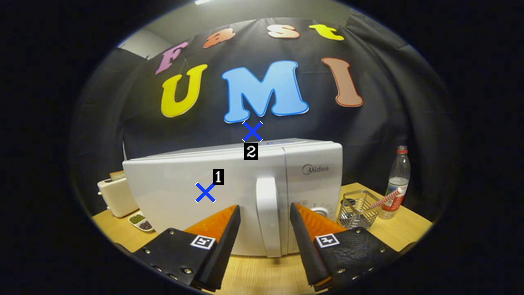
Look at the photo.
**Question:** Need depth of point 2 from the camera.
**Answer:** 0.503 metres

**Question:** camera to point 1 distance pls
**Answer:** 0.150 metres

